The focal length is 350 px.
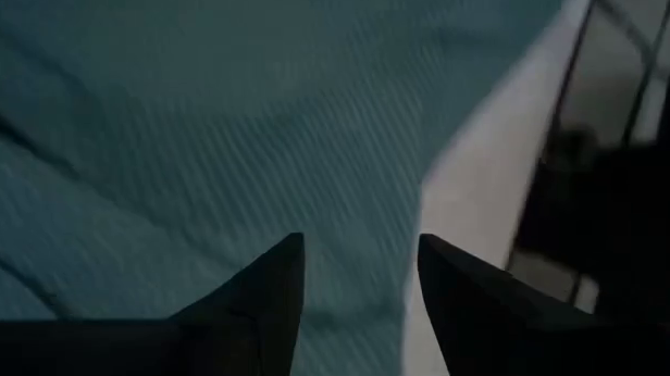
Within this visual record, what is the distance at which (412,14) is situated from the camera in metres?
0.314

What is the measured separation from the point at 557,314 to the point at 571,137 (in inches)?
17.89

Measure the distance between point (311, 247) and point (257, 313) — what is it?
0.679 feet

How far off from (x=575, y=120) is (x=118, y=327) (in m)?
0.526

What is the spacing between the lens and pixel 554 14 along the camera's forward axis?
1.298ft

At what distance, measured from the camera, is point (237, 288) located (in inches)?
2.77

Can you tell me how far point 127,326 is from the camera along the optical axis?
0.116 ft

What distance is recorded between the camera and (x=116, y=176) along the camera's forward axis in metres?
0.213

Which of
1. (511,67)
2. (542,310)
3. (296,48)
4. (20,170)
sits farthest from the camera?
(511,67)

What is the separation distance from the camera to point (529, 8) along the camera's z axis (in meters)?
0.376

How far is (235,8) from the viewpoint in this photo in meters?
0.254

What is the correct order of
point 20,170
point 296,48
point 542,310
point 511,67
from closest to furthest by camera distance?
point 542,310 → point 20,170 → point 296,48 → point 511,67

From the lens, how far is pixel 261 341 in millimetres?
60

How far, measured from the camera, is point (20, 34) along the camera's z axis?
0.201 metres

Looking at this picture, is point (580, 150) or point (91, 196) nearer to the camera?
point (91, 196)

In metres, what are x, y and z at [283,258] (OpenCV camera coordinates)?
(-0.013, 0.017, 0.086)

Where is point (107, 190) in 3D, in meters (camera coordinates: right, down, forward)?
(-0.137, 0.002, 0.212)

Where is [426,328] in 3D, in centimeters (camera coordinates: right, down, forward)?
(10.2, 15.7, 38.7)

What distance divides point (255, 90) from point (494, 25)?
0.262 metres

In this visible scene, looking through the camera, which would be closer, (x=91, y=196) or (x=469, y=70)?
(x=91, y=196)

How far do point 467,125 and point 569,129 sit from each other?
0.166m

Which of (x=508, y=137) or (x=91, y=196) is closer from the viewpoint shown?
(x=91, y=196)

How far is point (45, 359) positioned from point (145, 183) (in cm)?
20.4
